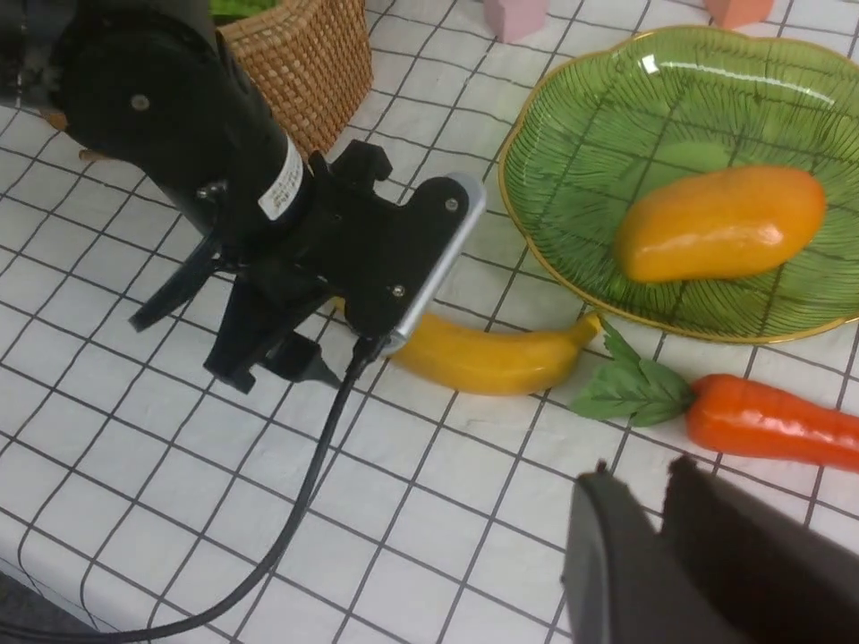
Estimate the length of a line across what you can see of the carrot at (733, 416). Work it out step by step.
Real size ~ 4.0 cm
Opposite edges: (721, 452), (747, 379)
Size in pixels = sqrt((747 - 721)**2 + (452 - 379)**2) = 77 px
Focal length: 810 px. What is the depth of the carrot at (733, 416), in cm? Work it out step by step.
Distance = focal length * real size / size in pixels = 810 * 4.0 / 77 = 42.1 cm
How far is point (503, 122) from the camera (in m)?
0.599
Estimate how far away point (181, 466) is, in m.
0.492
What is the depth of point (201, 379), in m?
0.521
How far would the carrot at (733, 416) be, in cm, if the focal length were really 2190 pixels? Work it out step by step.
Distance = focal length * real size / size in pixels = 2190 * 4.0 / 77 = 113.8 cm
